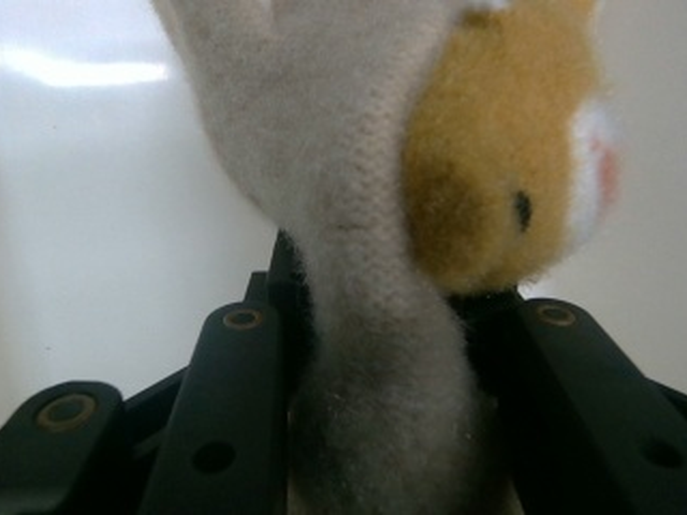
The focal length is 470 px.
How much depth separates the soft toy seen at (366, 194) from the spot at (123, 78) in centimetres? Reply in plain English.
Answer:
The camera's distance to the spot at (123, 78) is greater than its distance to the soft toy seen at (366, 194) by 7.2cm.
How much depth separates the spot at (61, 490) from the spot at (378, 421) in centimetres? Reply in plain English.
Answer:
The camera's distance to the spot at (378, 421) is greater than its distance to the spot at (61, 490) by 2.6cm.
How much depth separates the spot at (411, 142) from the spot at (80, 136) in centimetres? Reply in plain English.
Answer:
The camera's distance to the spot at (80, 136) is greater than its distance to the spot at (411, 142) by 6.9cm.
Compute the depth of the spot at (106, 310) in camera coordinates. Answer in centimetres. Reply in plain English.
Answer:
The z-distance from the camera to the spot at (106, 310) is 13.7cm.
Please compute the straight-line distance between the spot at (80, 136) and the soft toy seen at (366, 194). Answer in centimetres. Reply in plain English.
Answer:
In the real scene, the spot at (80, 136) and the soft toy seen at (366, 194) are separated by 10.9cm, point to point.
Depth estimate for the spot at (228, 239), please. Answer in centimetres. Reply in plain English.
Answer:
The spot at (228, 239) lies at roughly 14.6cm from the camera.
